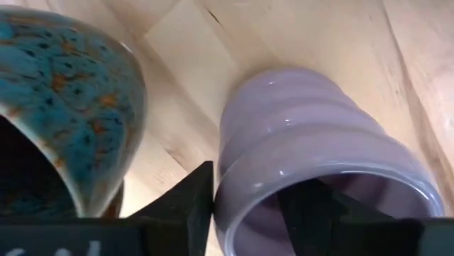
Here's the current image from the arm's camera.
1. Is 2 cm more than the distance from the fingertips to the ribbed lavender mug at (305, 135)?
No.
